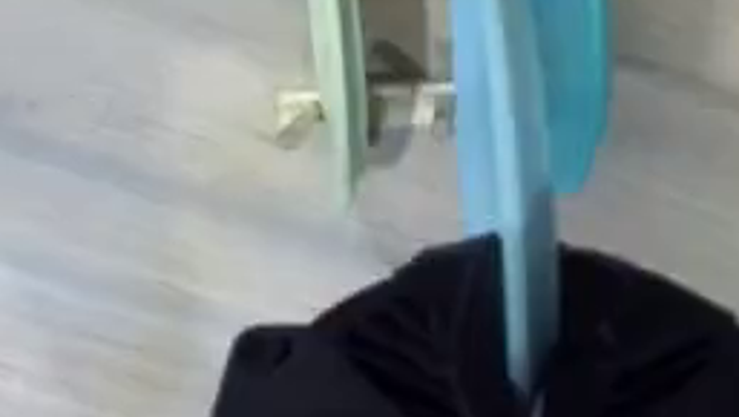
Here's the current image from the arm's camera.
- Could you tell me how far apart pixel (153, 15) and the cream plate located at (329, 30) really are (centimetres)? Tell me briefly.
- approx 13.5 centimetres
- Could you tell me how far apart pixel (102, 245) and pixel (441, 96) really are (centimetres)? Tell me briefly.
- approx 15.2 centimetres
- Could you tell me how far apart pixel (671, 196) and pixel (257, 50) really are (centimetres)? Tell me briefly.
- approx 17.5 centimetres
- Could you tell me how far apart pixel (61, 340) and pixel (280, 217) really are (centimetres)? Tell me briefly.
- approx 10.6 centimetres
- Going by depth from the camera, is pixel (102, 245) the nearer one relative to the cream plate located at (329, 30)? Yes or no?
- no
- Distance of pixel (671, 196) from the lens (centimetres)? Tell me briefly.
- It's roughly 41.7 centimetres from the lens.
